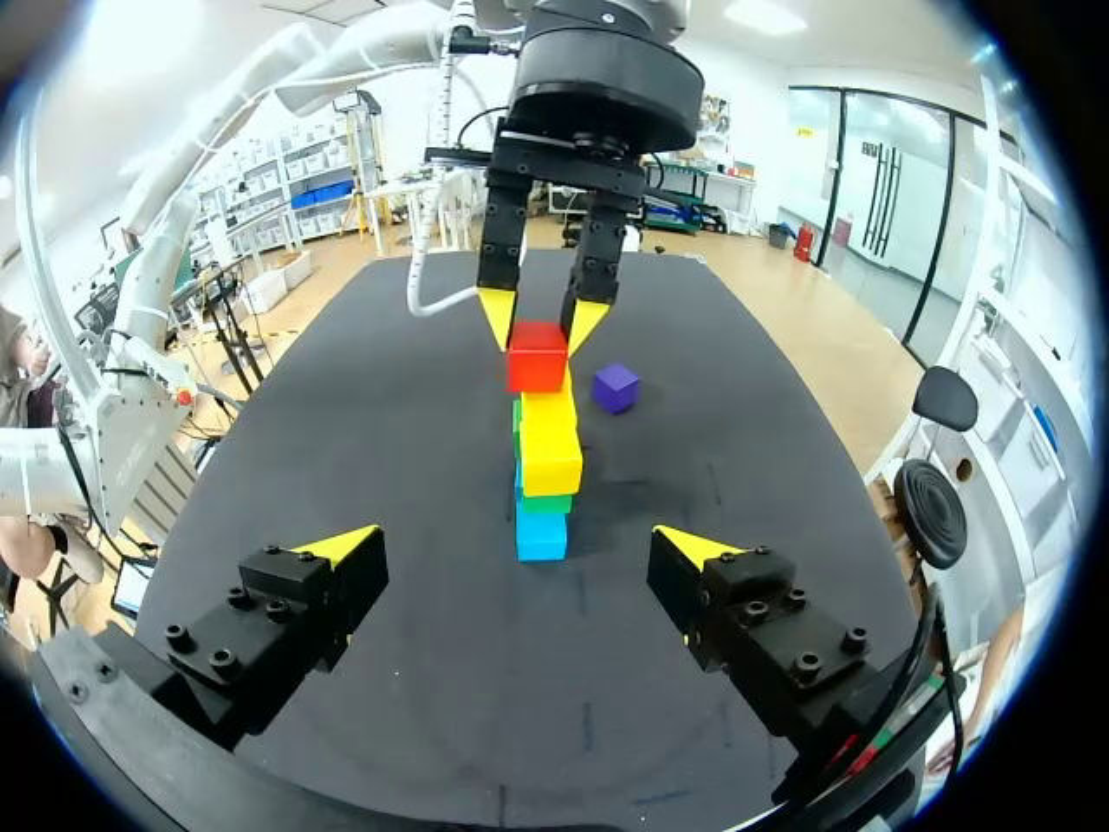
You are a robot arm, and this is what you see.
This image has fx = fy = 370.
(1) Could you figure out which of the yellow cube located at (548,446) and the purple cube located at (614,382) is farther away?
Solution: It would be the purple cube.
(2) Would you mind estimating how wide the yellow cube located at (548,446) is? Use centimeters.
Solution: About 2.9cm, judging by the image.
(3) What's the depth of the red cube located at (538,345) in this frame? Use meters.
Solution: That's 0.197m.
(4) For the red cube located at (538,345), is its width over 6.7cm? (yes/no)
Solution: no
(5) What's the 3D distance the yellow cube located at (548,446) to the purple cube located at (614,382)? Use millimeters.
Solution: Looks like 155mm.
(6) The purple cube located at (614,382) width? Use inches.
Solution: 1.6in wide.
